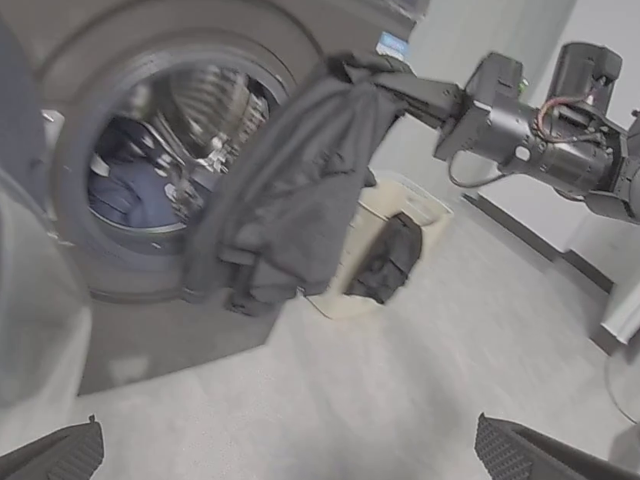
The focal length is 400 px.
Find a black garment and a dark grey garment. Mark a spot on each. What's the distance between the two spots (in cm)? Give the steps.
Black garment: at (391, 258), depth ≈ 89.4 cm
Dark grey garment: at (268, 237), depth ≈ 33.6 cm
Difference across the image ≈ 27.2 cm
Depth difference = 89.4 - 33.6 = 55.8 cm
Total distance = sqrt(difference across the image^2 + depth difference^2) = sqrt(27.2^2 + 55.8^2) = 62.1 cm
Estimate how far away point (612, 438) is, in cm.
101.7
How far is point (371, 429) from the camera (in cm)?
81.2
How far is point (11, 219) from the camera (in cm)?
25.0
